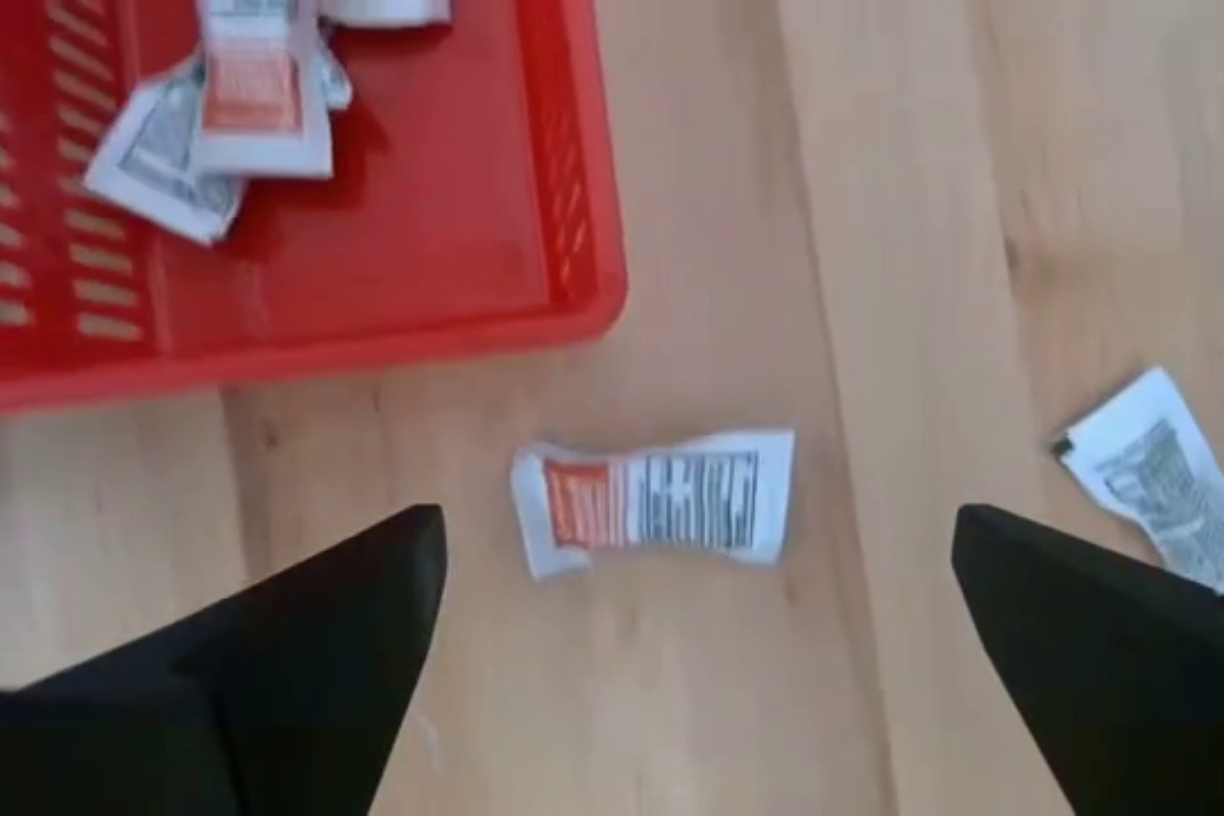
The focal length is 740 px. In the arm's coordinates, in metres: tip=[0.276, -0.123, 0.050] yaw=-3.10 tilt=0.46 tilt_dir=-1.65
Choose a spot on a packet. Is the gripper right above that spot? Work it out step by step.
Packet: pixel (653, 499)
Going straight down, the gripper lands at: (676, 528)
Gap right in the picture ~ -0.005 m
Gap up in the picture ~ 0.006 m
Picture right, in the arm's axes = (cos(yaw), sin(yaw)) = (cos(-3.10), sin(-3.10)) = (-0.999, -0.042)
Picture up, in the arm's axes = (-sin(yaw), cos(yaw)) = (0.042, -0.999)
Move = gap right * picture right + gap up * picture up = -0.005 * (-0.999, -0.042) + 0.006 * (0.042, -0.999) = (0.005, -0.006) m
Goal = tip + move = (0.276, -0.123) + (0.005, -0.006) = (0.281, -0.129) m
Length of the move = sqrt(0.005**2 + (-0.006)**2) = 0.008 m
Lined up (within 0.02 m)? 0.008 < 0.02, so yes
